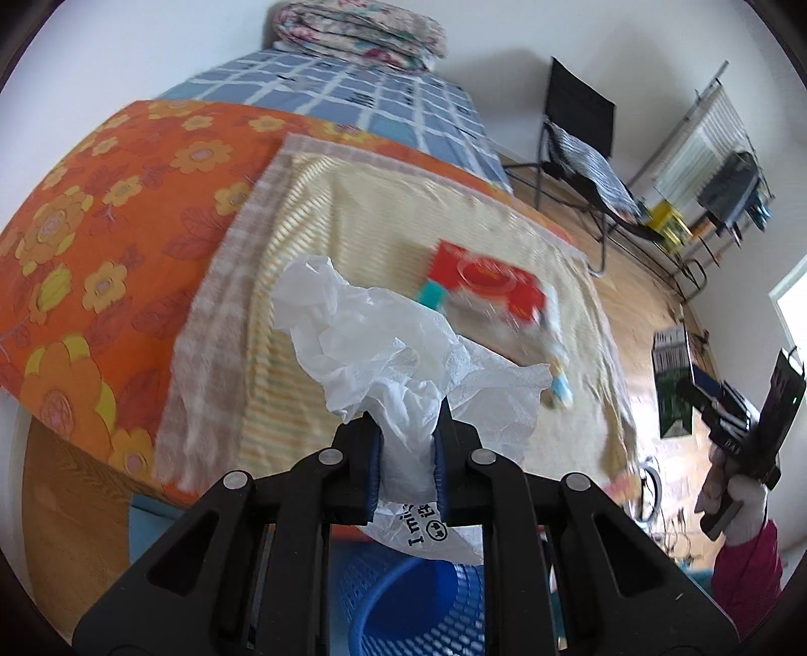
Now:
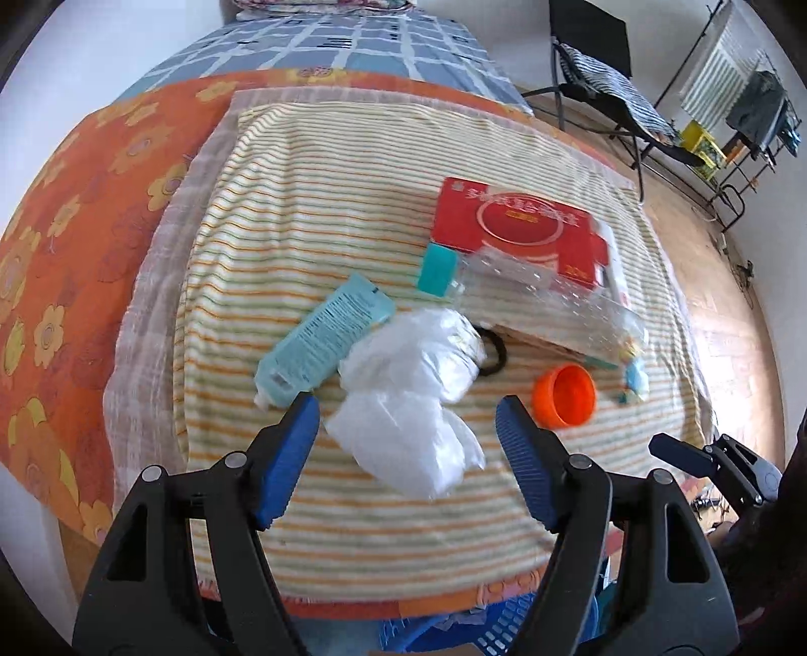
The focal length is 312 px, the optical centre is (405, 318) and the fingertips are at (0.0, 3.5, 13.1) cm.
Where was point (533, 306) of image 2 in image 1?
[489, 331]
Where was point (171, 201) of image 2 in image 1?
[239, 212]
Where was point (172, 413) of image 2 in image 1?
[246, 360]
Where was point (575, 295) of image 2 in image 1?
[517, 327]
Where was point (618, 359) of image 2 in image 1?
[546, 374]
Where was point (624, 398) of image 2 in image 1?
[551, 402]
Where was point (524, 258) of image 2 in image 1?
[486, 299]
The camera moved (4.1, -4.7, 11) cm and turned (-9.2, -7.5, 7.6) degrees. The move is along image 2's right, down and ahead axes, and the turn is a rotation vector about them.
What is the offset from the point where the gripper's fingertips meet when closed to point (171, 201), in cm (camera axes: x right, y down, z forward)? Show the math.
Match in image 1: (239, 212)
Lens distortion: too large to triangulate
Depth by eye ≈ 20.9 cm
Right of the camera ≈ -21.3 cm
Down from the camera ≈ -10.7 cm
From the fingertips = (right, down, depth) - fingertips = (-21.3, -10.7, 20.9) - (0.0, 3.5, 13.1) = (-21.3, -14.2, 7.8) cm
Between the fingers? no
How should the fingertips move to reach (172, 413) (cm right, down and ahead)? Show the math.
Match in image 1: (246, 360)
Lens distortion: too large to triangulate
Depth by eye ≈ 14.2 cm
Right of the camera ≈ -14.0 cm
Down from the camera ≈ 5.7 cm
From the fingertips = (right, down, depth) - fingertips = (-14.0, 5.7, 14.2) - (0.0, 3.5, 13.1) = (-14.0, 2.2, 1.1) cm
Between the fingers? no
